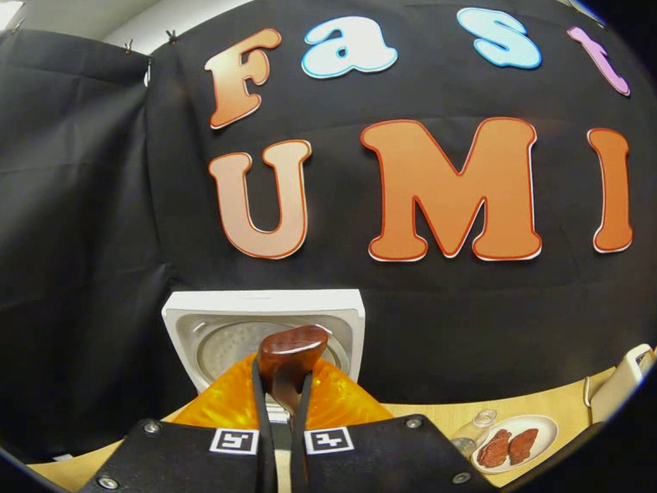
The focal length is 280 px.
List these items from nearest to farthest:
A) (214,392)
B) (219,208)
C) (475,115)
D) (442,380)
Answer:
(214,392)
(475,115)
(442,380)
(219,208)

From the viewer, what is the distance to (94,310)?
0.557 metres

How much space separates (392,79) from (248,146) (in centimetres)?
39.2

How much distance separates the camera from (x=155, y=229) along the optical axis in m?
0.790

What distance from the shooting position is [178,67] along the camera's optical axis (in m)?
0.669

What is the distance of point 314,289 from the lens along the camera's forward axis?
0.622m

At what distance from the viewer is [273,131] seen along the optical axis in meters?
0.592

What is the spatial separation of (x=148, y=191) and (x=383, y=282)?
79.5cm

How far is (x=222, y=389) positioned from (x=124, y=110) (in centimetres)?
105.0

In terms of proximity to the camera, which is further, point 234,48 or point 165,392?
point 165,392

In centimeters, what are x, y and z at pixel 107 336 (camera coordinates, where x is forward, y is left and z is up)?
(57.9, 62.4, -32.2)

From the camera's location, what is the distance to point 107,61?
1.741 feet

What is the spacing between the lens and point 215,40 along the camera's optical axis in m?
0.604

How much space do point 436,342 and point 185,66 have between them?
117.5 centimetres

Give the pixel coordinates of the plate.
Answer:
(514, 444)

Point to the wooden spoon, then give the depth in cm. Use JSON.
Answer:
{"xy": [291, 348], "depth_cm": 10.2}

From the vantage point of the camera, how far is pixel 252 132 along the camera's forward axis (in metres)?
0.613

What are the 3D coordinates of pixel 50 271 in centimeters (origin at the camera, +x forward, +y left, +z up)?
(44.0, 70.4, -9.3)

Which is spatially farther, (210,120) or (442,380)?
(210,120)
